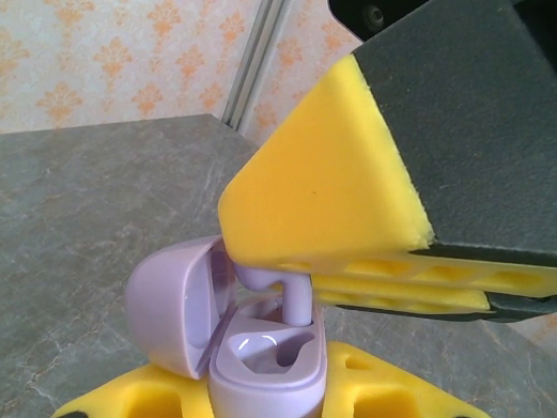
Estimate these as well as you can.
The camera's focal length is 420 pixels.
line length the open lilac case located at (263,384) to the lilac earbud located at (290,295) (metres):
0.02
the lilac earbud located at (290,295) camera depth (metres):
0.09
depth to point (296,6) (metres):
0.71
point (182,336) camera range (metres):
0.06
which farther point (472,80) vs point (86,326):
point (86,326)
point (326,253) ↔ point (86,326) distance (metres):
0.32
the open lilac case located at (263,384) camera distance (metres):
0.06
